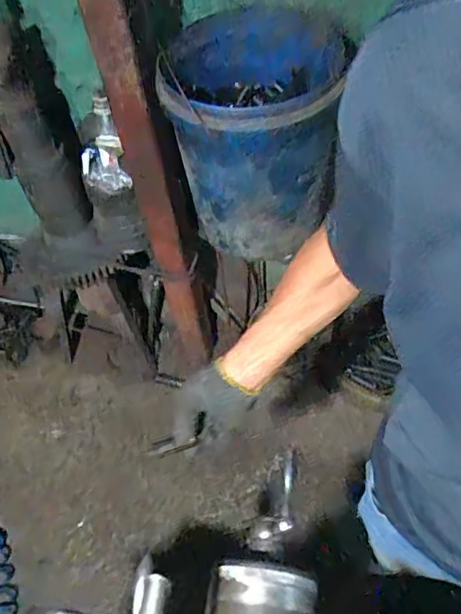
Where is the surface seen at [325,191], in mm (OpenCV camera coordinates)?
(179, -219, 978)

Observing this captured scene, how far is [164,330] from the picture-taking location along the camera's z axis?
1687 mm

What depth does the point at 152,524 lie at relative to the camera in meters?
1.36

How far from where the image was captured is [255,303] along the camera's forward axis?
1.51 meters

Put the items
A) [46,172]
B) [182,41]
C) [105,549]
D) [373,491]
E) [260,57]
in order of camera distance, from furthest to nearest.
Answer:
[105,549] → [46,172] → [260,57] → [182,41] → [373,491]

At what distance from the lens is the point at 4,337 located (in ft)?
5.36

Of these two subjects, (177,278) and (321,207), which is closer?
(321,207)

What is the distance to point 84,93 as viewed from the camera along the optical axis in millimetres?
987

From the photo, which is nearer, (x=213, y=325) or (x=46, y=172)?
(x=46, y=172)

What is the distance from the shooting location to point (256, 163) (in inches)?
32.80

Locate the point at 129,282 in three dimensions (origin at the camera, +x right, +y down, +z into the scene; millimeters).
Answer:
(-254, -63, 1325)

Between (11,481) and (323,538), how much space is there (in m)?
0.83

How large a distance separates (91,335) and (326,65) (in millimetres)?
1079

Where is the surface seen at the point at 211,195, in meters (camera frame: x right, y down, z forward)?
(-0.035, -0.207, 0.956)

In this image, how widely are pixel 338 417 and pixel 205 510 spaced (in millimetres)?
433

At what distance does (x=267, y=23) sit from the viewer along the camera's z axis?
2.999 ft

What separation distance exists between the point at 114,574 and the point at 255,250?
877 mm

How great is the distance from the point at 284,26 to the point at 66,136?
48.5 centimetres

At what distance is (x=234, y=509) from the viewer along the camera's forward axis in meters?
1.38

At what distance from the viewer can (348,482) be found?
1436mm

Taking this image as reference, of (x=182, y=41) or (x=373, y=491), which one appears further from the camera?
(x=182, y=41)

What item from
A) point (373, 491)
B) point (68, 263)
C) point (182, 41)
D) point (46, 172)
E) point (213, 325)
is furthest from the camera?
point (213, 325)

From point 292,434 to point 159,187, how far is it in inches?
29.52
